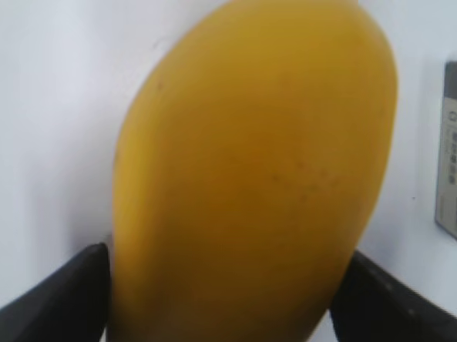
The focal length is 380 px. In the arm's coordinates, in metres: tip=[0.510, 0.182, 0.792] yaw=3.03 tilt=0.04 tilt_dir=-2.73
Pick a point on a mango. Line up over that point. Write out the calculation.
Mango: at (252, 152)
Where the gripper would land: (219, 283)
Error right in the image ≈ 0.007 m
Error up in the image ≈ 0.048 m
Image right, in the arm's axes = (cos(yaw), sin(yaw)) = (cos(3.03), sin(3.03)) = (-0.994, 0.111)
Image up, in the arm's axes = (-sin(yaw), cos(yaw)) = (-0.111, -0.994)
Move = error right × image right + error up × image up = 0.007 × (-0.994, 0.111) + 0.048 × (-0.111, -0.994) = (-0.012, -0.047) m
Goal = tip + move = (0.510, 0.182) + (-0.012, -0.047) = (0.498, 0.135) m
Distance to move = √((-0.012)² + (-0.047)²) = 0.049 m
Lined up before the move (within 0.02 m)? 0.049 ≥ 0.02, so no
